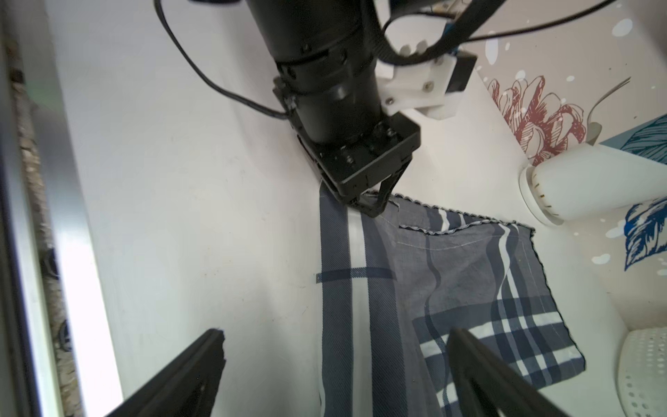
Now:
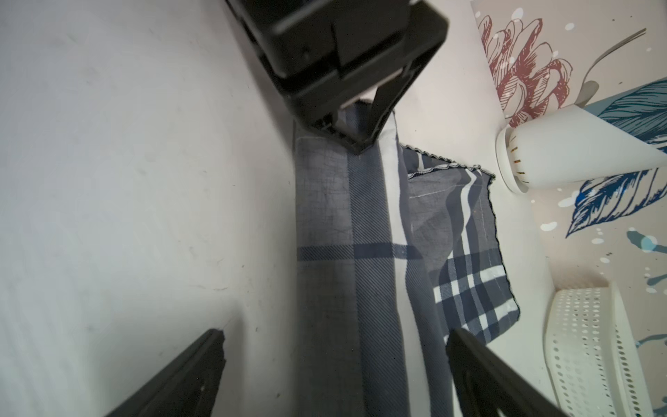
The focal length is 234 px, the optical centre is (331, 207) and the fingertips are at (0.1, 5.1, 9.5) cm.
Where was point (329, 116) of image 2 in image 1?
[355, 198]
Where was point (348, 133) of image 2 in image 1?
[366, 205]
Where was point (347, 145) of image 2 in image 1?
[365, 211]
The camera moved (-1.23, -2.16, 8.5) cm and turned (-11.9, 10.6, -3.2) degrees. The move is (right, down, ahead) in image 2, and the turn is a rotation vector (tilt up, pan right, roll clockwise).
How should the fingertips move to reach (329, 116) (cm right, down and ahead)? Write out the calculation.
In image 1: (355, 198)
Lens distortion: small, but non-square pixels can throw off triangulation
Depth by eye ≈ 12.3 cm
Right of the camera ≈ -0.1 cm
Down from the camera ≈ -4.5 cm
From the fingertips = (right, down, depth) − fingertips = (-0.1, -4.5, 12.3) − (0.1, 5.1, 9.5) = (-0.2, -9.6, 2.8) cm
Would closing now pinch that exact spot? no
